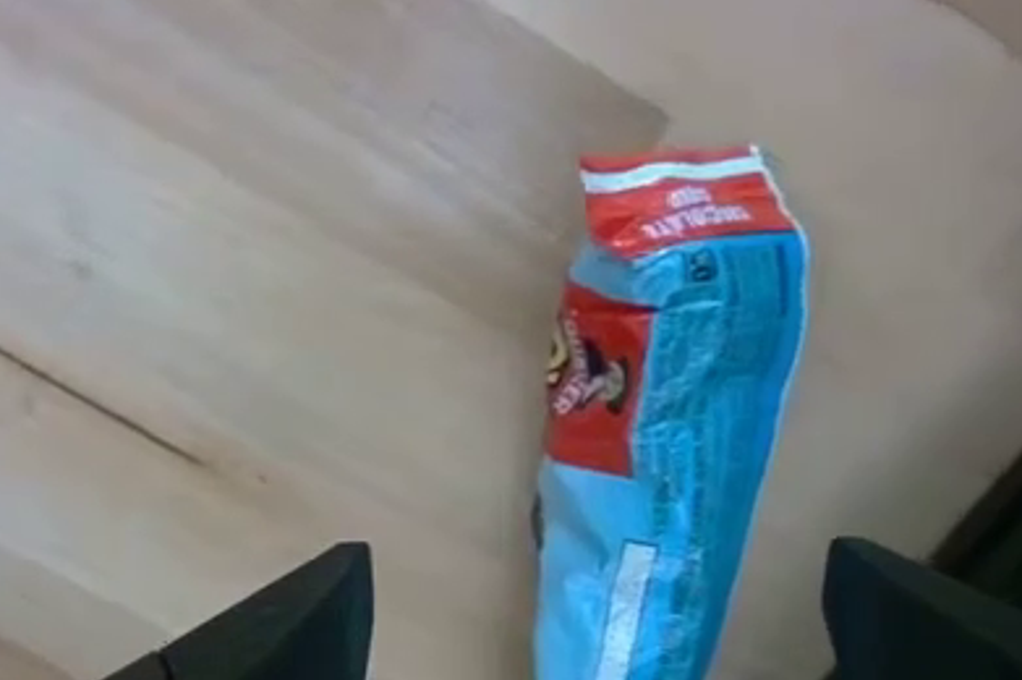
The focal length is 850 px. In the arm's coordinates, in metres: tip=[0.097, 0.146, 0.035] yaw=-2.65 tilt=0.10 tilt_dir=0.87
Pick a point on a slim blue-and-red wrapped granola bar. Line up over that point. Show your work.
Slim blue-and-red wrapped granola bar: pixel (654, 485)
Where the gripper would land: (620, 499)
Error right in the picture ~ 0.005 m
Error up in the picture ~ 0.003 m
Picture right, in the arm's axes = (cos(yaw), sin(yaw)) = (cos(-2.65), sin(-2.65)) = (-0.882, -0.472)
Picture up, in the arm's axes = (-sin(yaw), cos(yaw)) = (0.472, -0.882)
Move = error right * picture right + error up * picture up = 0.005 * (-0.882, -0.472) + 0.003 * (0.472, -0.882) = (-0.003, -0.005) m
New position = tip + move = (0.097, 0.146) + (-0.003, -0.005) = (0.094, 0.141) m
Length of the move = sqrt((-0.003)**2 + (-0.005)**2) = 0.006 m
Lined up to begin with (within 0.02 m)? 0.006 < 0.02, so yes
